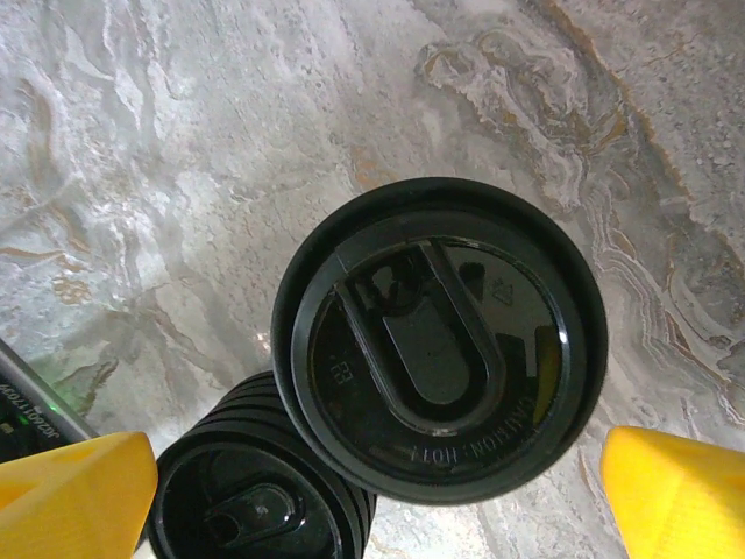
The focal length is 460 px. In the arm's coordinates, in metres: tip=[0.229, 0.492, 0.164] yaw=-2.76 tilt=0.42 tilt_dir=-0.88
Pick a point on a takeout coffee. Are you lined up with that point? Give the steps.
Takeout coffee: at (441, 338)
Where the gripper would land: (389, 420)
Error right in the picture ≈ 0.013 m
Error up in the picture ≈ 0.021 m
Picture right, in the arm's axes = (cos(yaw), sin(yaw)) = (cos(-2.76), sin(-2.76)) = (-0.928, -0.372)
Picture up, in the arm's axes = (-sin(yaw), cos(yaw)) = (0.372, -0.928)
Move = error right × picture right + error up × picture up = 0.013 × (-0.928, -0.372) + 0.021 × (0.372, -0.928) = (-0.004, -0.024) m
New position = tip + move = (0.229, 0.492) + (-0.004, -0.024) = (0.225, 0.468) m
Distance to move = √((-0.004)² + (-0.024)²) = 0.024 m
Lined up (within 0.02 m)? 0.024 ≥ 0.02, so no
